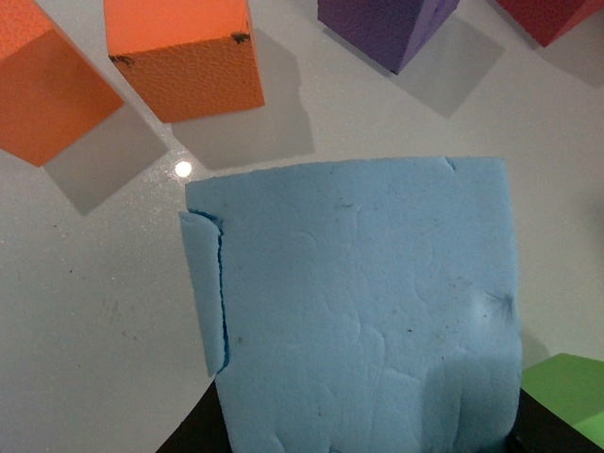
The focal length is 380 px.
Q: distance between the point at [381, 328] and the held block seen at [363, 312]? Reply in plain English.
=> Measured point to point, the point at [381, 328] and the held block seen at [363, 312] are 0.004 m apart.
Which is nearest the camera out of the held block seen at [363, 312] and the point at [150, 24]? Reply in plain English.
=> Looking at the held block seen at [363, 312] and the point at [150, 24], what sits nearer the lens is the held block seen at [363, 312].
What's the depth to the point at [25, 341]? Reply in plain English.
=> The picture puts the point at [25, 341] at a depth of 0.199 m.
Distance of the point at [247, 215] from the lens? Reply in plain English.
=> In this image, the depth of the point at [247, 215] is roughly 0.065 m.
